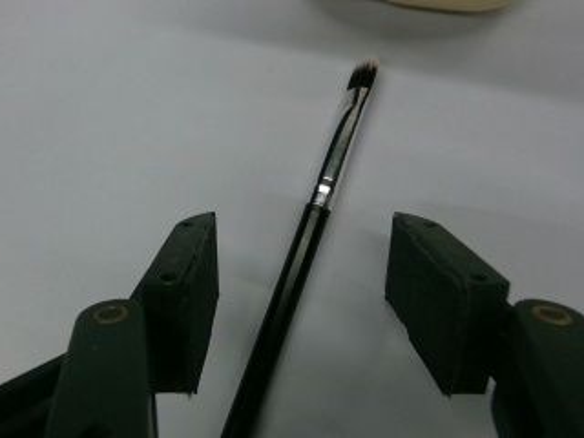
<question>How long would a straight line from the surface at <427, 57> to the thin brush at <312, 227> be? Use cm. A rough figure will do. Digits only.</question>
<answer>7</answer>
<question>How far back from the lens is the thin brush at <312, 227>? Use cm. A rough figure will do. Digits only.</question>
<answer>12</answer>
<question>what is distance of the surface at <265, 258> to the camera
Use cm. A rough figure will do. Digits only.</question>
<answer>12</answer>
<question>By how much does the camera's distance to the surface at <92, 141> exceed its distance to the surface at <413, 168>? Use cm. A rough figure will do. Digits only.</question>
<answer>2</answer>
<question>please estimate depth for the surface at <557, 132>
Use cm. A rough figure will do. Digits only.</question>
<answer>12</answer>
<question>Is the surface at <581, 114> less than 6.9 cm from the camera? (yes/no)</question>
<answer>No.</answer>
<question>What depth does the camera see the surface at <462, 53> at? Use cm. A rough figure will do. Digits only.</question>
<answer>13</answer>
